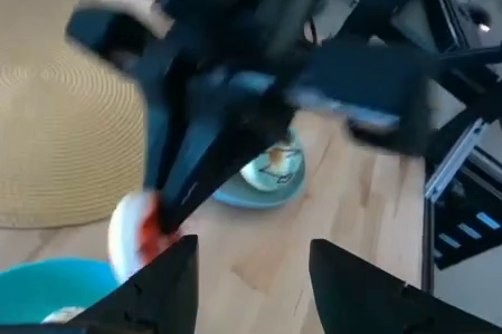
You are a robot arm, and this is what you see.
Give the depth of the teal plate @ 26,292 relative to the camera. [centimeters]
25.4
My camera shows the teal plate @ 26,292; should I move up or down in this frame to point straight at it?
down
How far laterally do the gripper fingers have to travel to be aligned with the teal plate @ 26,292, in centimeters? Count right as positive.
-15.3
